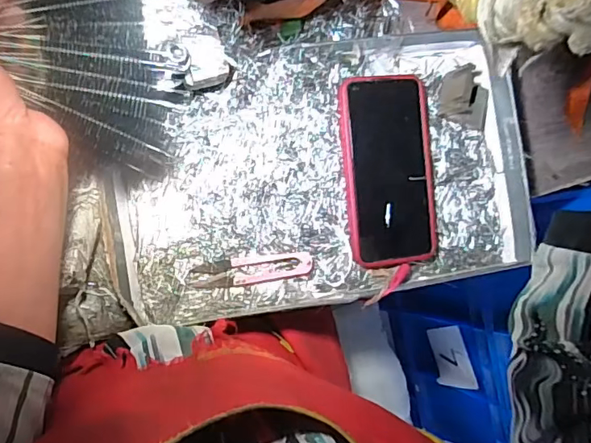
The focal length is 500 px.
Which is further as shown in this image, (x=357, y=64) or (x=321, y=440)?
(x=357, y=64)

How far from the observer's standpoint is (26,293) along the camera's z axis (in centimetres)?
26.2

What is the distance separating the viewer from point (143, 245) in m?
0.39

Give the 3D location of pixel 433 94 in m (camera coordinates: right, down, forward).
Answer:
(0.122, -0.115, 0.488)

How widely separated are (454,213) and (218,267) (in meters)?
0.23

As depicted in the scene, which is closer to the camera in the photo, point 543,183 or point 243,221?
point 243,221

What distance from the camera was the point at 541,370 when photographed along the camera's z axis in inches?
13.78

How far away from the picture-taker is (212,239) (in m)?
0.41

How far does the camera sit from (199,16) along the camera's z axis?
1.154ft

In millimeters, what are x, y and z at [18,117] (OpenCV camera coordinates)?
(-151, -57, 254)

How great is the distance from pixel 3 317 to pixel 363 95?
32.6 centimetres

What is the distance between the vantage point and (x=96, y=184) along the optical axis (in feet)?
1.21

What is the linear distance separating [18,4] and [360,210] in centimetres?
29.7

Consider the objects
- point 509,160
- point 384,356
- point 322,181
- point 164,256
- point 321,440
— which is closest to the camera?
point 321,440

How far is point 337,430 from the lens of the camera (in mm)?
239

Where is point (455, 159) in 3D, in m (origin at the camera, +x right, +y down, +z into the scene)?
(0.143, -0.056, 0.491)

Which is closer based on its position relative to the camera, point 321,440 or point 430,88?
point 321,440

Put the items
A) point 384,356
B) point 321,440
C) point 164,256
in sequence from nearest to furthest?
point 321,440, point 164,256, point 384,356

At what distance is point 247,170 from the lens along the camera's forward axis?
0.42 meters

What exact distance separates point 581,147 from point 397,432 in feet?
1.26

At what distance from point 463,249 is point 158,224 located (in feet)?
0.92

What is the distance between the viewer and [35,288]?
10.48 inches

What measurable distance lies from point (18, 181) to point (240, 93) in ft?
0.65
